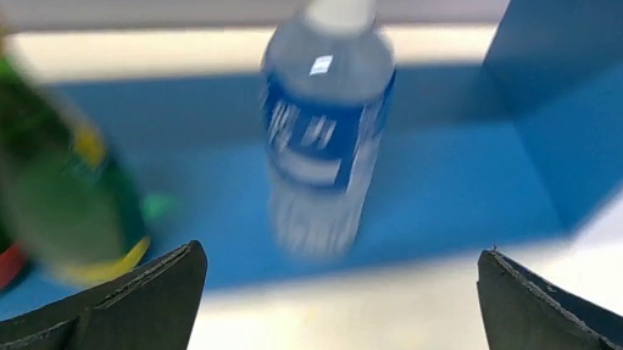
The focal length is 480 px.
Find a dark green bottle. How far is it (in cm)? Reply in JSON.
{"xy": [64, 193], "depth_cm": 22.8}
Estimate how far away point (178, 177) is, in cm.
35.5
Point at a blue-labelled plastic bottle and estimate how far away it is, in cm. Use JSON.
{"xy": [329, 71], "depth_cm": 20.1}
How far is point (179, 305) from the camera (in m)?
0.13
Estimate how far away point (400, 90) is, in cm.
43.5
